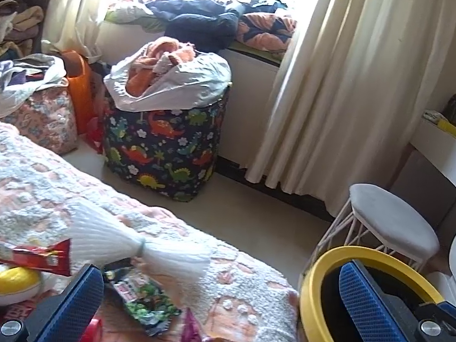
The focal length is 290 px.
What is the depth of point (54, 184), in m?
0.312
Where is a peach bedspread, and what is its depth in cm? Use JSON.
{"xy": [22, 193], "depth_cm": 27.1}
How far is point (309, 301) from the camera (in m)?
0.271
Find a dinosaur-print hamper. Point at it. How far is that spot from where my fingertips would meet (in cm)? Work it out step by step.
Where the fingertips would meet: at (216, 264), depth ≈ 13.1 cm
Dinosaur-print hamper: at (166, 152), depth ≈ 110.2 cm
Ahead = object depth - fingertip depth = 110.2 - 13.1 = 97.1 cm
Right of the fingertips ≈ -19.4 cm
Down from the fingertips ≈ -17.2 cm
Straight-line distance = √(ahead² + right² + down²) = √(97.1² + (-19.4)² + (-17.2)²) = 100.5 cm
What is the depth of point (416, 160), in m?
1.145
